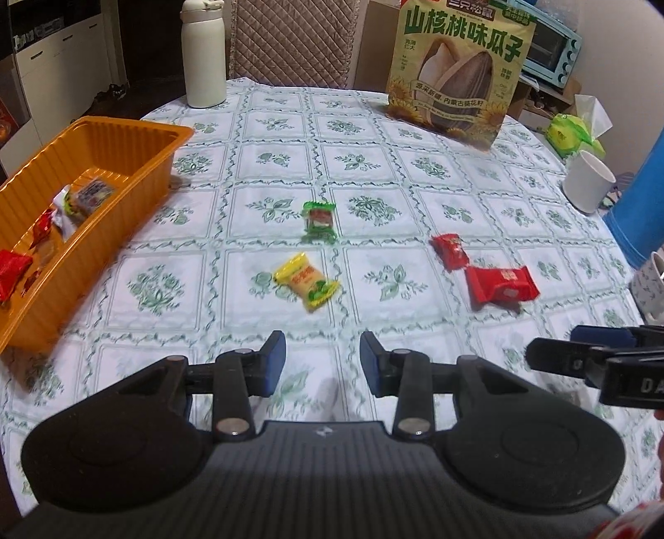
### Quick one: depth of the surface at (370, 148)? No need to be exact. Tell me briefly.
Depth: 0.38 m.

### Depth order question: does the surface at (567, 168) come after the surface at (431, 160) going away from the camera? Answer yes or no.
yes

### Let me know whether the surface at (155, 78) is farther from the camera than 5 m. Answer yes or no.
no

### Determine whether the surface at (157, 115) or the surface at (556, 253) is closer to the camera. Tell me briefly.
The surface at (556, 253), by the look of it.

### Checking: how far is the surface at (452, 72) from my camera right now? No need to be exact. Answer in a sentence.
It's about 0.35 m away.

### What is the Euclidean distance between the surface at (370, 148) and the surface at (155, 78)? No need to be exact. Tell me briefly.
Just about 2.97 m.

